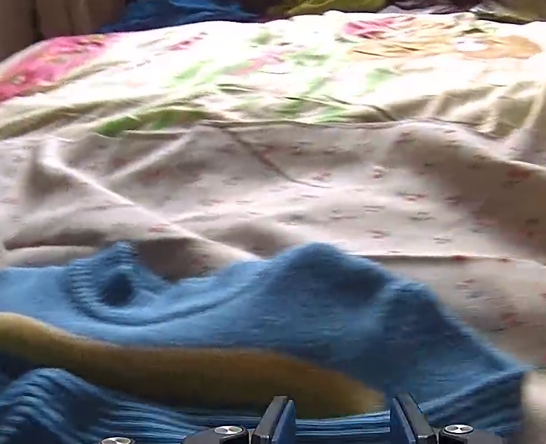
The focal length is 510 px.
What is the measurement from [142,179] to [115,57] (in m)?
0.65

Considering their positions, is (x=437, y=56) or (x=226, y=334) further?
(x=437, y=56)

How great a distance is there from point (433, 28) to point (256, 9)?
1315 mm

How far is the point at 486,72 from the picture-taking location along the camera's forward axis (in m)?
0.55

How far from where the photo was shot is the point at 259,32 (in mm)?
923

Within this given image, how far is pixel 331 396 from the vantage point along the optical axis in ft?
0.65

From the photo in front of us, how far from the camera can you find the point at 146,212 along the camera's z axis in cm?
36.9

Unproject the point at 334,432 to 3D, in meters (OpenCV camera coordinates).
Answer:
(0.022, 0.080, 0.182)

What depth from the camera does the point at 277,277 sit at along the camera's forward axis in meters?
0.24

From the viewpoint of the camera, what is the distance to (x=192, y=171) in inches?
17.55

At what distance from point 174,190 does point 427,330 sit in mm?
272

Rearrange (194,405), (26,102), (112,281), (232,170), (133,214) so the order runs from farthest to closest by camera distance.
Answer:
(26,102) → (232,170) → (133,214) → (112,281) → (194,405)

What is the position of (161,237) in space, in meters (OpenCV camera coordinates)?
(-0.073, 0.009, 0.331)

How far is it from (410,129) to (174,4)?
5.515 feet

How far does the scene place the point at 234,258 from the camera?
30.6 cm

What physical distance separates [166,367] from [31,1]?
2.53m

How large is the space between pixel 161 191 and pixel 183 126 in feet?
0.34

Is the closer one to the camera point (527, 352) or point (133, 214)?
point (527, 352)

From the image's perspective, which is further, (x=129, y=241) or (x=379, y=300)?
(x=129, y=241)

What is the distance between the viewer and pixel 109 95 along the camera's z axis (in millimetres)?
685

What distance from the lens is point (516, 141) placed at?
0.38 meters

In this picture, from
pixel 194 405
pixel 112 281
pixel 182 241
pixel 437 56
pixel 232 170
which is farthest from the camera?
pixel 437 56

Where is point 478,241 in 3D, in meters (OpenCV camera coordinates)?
(0.129, 0.011, 0.304)
